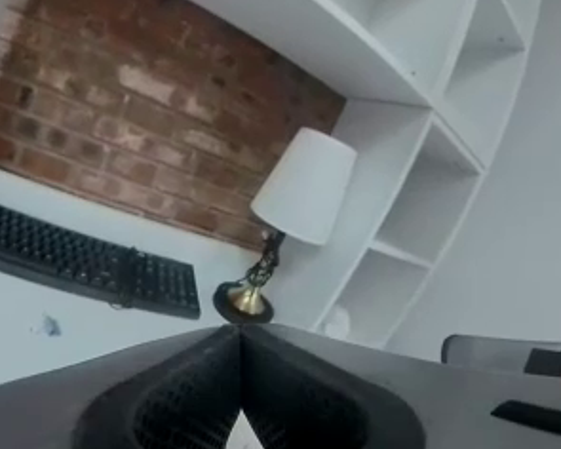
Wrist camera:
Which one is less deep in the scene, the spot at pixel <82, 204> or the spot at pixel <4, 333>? the spot at pixel <4, 333>
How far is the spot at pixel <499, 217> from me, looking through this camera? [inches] 31.8 in
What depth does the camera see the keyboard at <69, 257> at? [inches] 15.0 in
